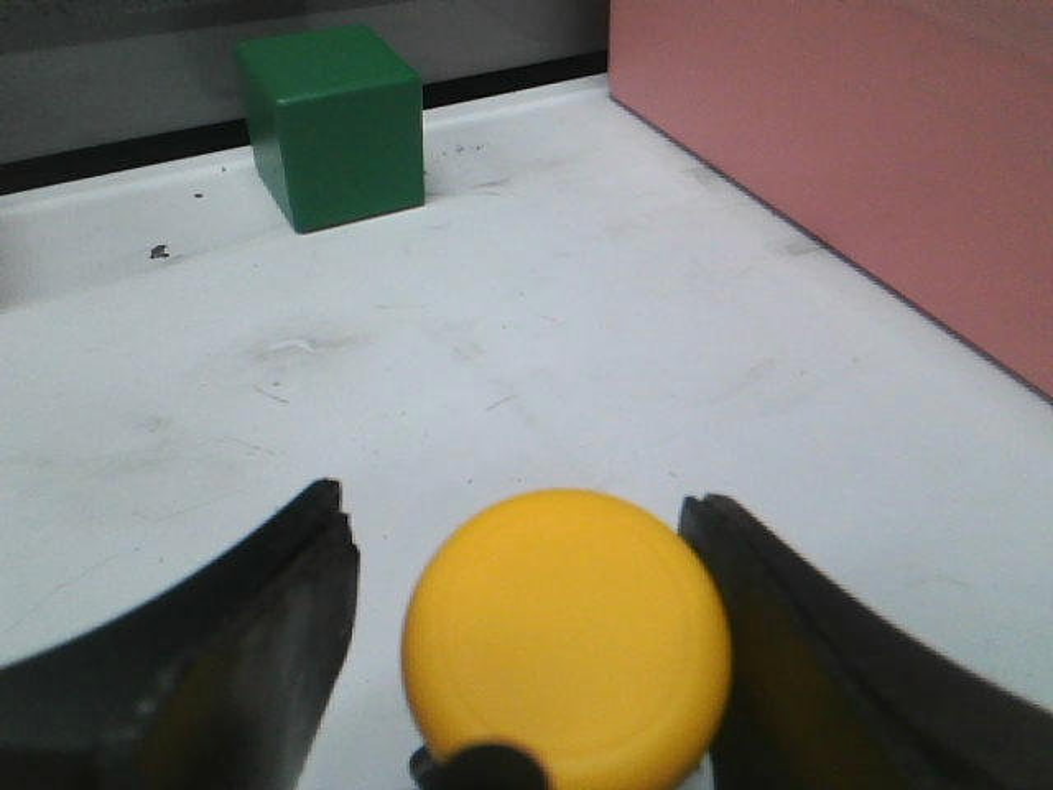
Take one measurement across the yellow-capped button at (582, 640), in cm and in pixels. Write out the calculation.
Real size ≈ 3.8 cm
Edges: (403, 640), (729, 640)
Apparent size = 729 − 403 = 326 px
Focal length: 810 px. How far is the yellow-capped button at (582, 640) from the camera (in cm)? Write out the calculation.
Distance from the camera = focal length × real size / apparent size = 810 × 3.8 / 326 = 9.4 cm
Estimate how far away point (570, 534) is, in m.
0.102
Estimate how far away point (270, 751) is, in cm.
8.8
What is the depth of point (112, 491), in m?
0.196
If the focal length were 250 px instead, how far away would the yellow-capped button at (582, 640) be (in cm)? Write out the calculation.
Distance from the camera = focal length × real size / apparent size = 250 × 3.8 / 326 = 2.9 cm
